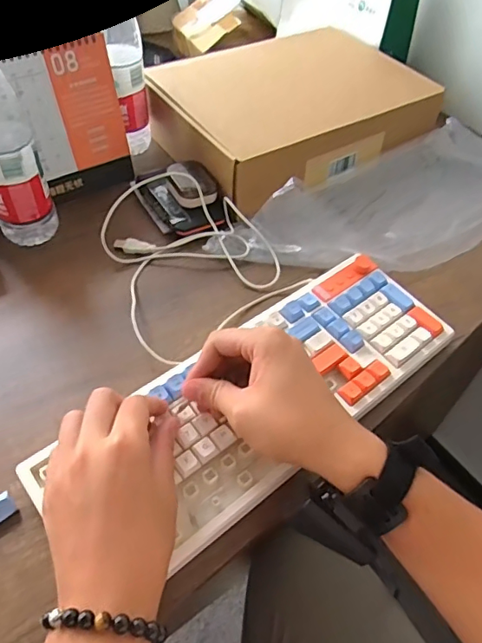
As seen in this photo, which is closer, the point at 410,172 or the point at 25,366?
the point at 25,366

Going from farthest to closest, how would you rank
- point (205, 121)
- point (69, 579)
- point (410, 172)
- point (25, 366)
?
point (410, 172) > point (205, 121) > point (25, 366) > point (69, 579)

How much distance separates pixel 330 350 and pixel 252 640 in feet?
1.129

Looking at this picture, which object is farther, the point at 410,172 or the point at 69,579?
the point at 410,172

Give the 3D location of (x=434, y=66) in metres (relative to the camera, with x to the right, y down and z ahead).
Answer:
(0.365, -0.482, 0.954)

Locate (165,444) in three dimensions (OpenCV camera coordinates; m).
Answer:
(-0.058, 0.095, 0.389)

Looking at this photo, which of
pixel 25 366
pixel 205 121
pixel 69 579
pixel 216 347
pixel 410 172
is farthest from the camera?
pixel 410 172

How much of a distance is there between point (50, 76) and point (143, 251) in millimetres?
220

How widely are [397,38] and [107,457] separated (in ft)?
2.650

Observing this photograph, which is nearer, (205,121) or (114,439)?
(114,439)

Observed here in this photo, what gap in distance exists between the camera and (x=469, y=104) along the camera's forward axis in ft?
3.098

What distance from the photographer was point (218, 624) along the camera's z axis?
1009 millimetres

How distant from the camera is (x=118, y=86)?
64.7 cm

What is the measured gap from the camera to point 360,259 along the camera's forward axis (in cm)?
55.7

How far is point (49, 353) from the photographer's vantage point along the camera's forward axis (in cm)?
51.2

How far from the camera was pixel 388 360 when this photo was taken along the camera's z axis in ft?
1.610

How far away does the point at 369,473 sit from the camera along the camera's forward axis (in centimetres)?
33.7

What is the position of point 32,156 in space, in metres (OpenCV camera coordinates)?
(-0.219, -0.173, 0.530)

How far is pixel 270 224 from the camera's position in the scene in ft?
1.915

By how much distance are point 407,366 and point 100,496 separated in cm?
31.1

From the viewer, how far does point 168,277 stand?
0.581 metres

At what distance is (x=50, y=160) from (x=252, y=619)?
0.589 metres

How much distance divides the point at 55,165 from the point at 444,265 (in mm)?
488
